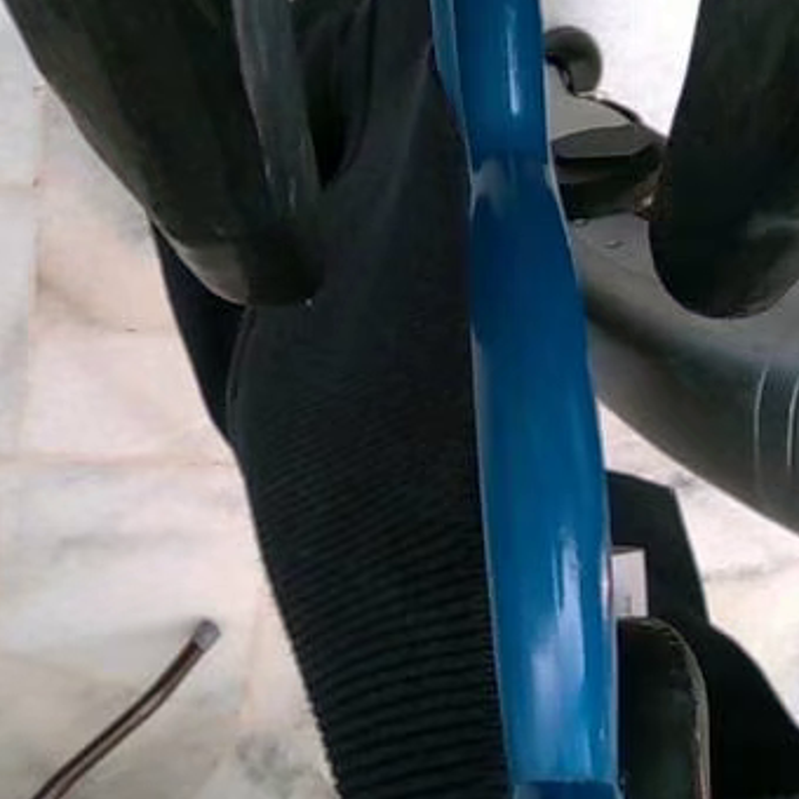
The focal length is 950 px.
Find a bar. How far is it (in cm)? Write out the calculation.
Position in the image: (513, 393)
Endpoints: (474, 376), (589, 366)
Apparent span = √((589 − 474)² + (376 − 366)²) = 115 px
Physical span ≈ 1.1 cm
Depth = focal length × physical span / apparent span = 950 × 1.1 / 115 = 9.1 cm
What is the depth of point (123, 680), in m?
1.015
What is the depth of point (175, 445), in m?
0.883
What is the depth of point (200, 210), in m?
0.078
